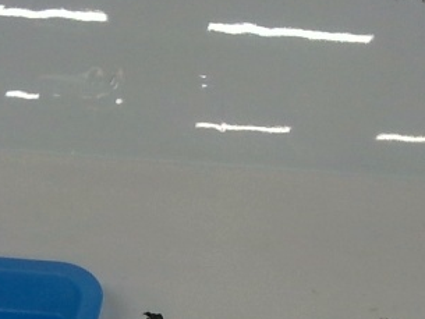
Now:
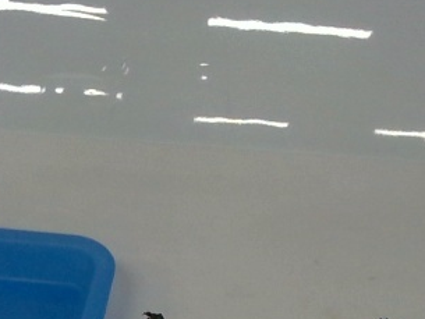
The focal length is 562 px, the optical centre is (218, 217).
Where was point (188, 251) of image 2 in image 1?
[181, 277]
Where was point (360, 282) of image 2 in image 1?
[360, 310]
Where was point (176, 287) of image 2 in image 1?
[167, 318]
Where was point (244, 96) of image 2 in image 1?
[241, 111]
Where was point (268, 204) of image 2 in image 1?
[265, 225]
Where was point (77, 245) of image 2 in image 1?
[62, 275]
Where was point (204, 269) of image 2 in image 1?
[197, 297]
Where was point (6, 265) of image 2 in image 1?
out of view
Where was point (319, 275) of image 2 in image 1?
[318, 302]
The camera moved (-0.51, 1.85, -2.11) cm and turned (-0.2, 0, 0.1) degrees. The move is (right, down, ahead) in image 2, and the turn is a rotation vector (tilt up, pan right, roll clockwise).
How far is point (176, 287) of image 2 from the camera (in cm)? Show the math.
Match in image 1: (167, 318)
Lens distortion: small
Without the rotation = (167, 318) rotated by (0.2, 0, -0.1) degrees = (167, 316)
Shift in y = 316 − 287 = 29 px
Pixels from centre = 316 − 217 = 99 px
Depth = (focal length × move down − pixels from centre × move ahead) ÷ shift = (562 × 1.85 − 99 × (-2.11)) ÷ 29 = (1039.7 − (-208.89)) ÷ 29 = 1248.59 ÷ 29 = 43.1 cm
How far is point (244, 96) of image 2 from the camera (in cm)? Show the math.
Match in image 1: (241, 111)
Lens distortion: small
Without the rotation = (241, 111) rotated by (0.2, 0, -0.1) degrees = (241, 109)
Shift in y = 109 − 96 = 13 px
Pixels from centre = 109 − 217 = -108 px
Depth = (focal length × move down − pixels from centre × move ahead) ÷ shift = (562 × 1.85 − (-108) × (-2.11)) ÷ 13 = (1039.7 − 227.88) ÷ 13 = 811.82 ÷ 13 = 62.4 cm
